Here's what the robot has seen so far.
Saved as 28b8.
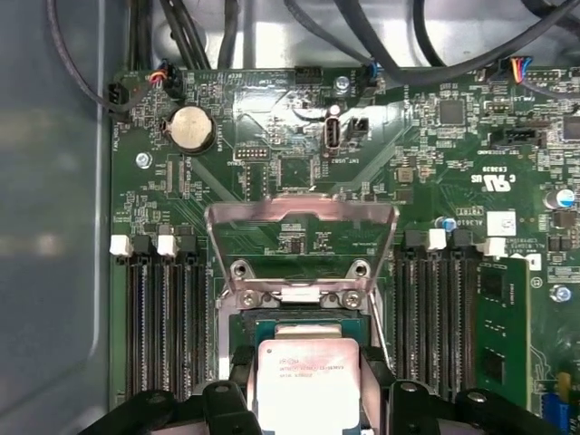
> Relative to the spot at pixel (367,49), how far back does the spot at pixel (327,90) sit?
3.1 cm
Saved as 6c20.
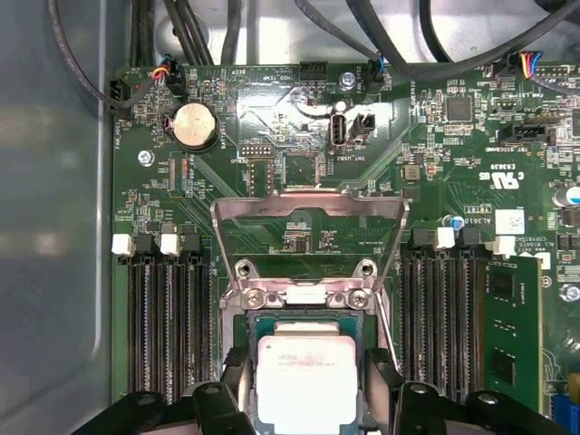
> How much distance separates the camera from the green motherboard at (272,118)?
16.8 cm
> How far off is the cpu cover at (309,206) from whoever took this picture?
16.6 cm
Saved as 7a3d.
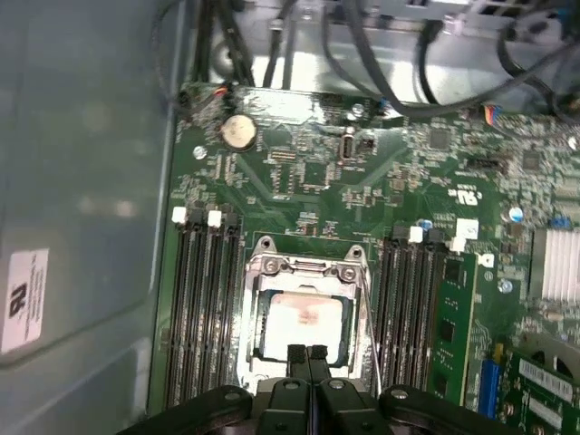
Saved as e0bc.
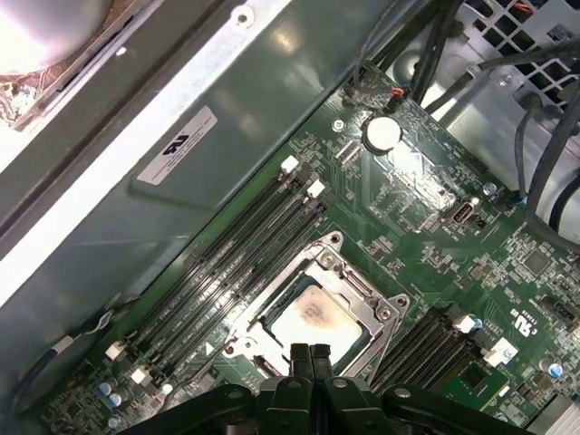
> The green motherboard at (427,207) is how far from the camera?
22.0 cm
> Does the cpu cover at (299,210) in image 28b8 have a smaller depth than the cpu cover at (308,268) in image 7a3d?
yes
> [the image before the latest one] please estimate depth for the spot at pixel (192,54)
23.7 cm
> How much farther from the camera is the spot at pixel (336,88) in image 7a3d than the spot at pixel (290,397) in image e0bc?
13.1 cm
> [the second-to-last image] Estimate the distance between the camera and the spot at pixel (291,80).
23.7 cm
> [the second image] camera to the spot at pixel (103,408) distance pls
16.3 cm
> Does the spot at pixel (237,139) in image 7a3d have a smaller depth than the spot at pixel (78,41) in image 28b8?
no
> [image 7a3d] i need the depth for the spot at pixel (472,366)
21.8 cm
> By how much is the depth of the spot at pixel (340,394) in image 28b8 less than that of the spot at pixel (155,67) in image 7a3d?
3.6 cm
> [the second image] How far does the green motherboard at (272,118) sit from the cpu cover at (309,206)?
4.5 cm
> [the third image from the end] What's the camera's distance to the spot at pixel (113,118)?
16.9 cm
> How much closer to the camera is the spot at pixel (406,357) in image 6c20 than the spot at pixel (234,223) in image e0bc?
5.7 cm
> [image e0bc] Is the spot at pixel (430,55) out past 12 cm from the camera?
yes
